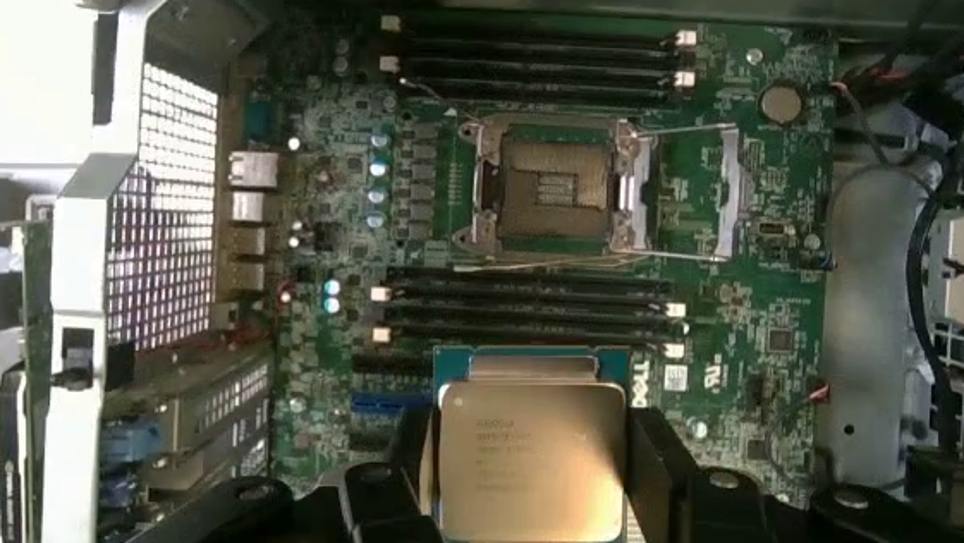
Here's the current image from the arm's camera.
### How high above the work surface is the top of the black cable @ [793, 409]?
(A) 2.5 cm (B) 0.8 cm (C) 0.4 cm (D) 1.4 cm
(A) 2.5 cm

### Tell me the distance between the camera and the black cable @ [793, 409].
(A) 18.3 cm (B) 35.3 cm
(B) 35.3 cm

